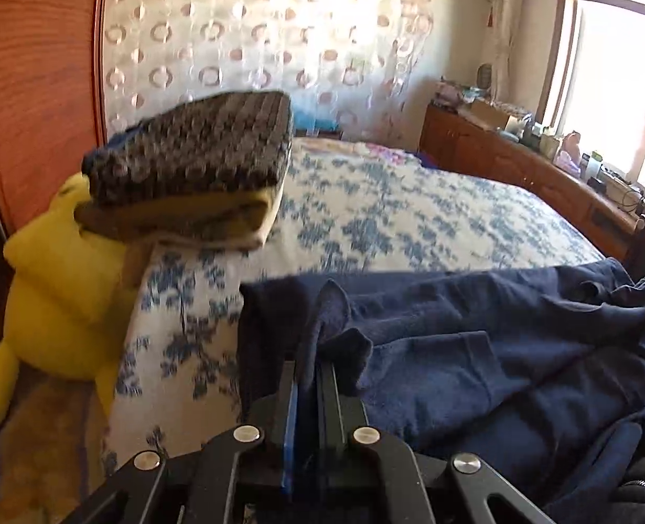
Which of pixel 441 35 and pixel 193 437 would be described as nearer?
pixel 193 437

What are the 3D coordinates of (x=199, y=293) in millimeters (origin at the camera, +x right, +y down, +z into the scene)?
(-85, 21, 213)

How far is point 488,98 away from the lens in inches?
69.07

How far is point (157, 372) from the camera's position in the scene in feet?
0.515

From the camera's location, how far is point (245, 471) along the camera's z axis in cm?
6.2

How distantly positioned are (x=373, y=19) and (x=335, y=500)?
2270mm

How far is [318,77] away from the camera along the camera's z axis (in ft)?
6.007

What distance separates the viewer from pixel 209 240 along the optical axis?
0.817 feet

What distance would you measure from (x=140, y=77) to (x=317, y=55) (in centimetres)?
109.2

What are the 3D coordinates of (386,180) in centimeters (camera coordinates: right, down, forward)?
(8.6, -11.1, 42.6)

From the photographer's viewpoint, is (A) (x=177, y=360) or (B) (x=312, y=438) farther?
(A) (x=177, y=360)

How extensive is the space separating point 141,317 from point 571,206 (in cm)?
160.3

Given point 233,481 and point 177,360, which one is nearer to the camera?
point 233,481

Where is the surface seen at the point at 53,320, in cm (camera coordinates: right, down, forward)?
(-30.5, 5.9, 27.2)

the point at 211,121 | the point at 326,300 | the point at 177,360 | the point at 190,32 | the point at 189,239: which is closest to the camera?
the point at 326,300

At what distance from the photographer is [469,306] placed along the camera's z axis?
0.183 meters

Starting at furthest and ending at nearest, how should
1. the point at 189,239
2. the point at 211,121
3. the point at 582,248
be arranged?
the point at 582,248 > the point at 211,121 > the point at 189,239

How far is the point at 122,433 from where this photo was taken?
12.3 centimetres

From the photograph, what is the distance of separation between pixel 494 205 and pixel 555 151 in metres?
1.463

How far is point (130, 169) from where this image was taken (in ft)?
0.695

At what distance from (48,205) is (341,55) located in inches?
71.82

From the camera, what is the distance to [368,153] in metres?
1.395

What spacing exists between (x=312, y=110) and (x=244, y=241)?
6.418ft
